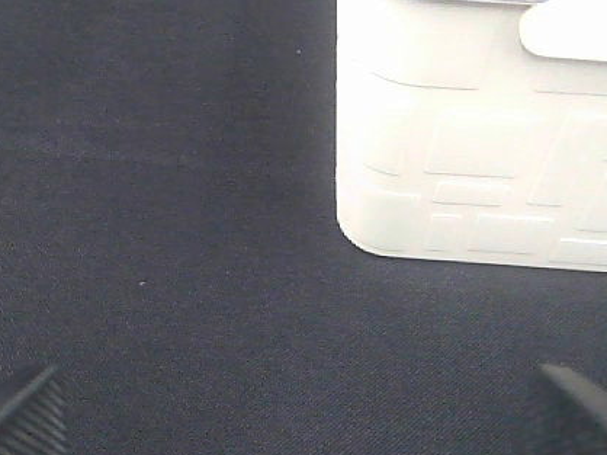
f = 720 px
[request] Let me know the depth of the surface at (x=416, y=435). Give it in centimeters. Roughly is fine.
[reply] 37
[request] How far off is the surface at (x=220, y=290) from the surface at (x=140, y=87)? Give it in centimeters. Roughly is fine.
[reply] 19
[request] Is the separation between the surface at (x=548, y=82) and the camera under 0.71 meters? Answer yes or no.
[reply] Yes.
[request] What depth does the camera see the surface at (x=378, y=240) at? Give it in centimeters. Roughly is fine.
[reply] 42
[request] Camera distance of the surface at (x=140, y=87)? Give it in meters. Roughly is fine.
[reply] 0.52
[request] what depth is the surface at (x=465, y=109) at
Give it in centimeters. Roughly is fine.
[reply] 33
